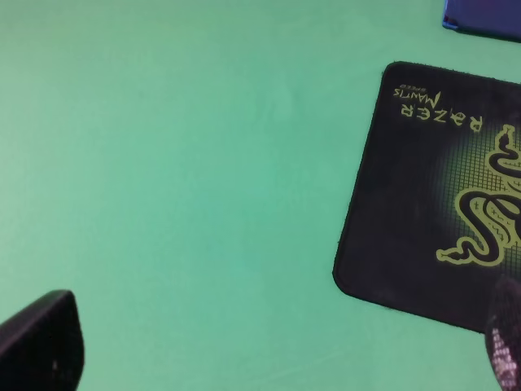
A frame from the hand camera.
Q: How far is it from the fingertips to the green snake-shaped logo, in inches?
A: roughly 12.8 inches
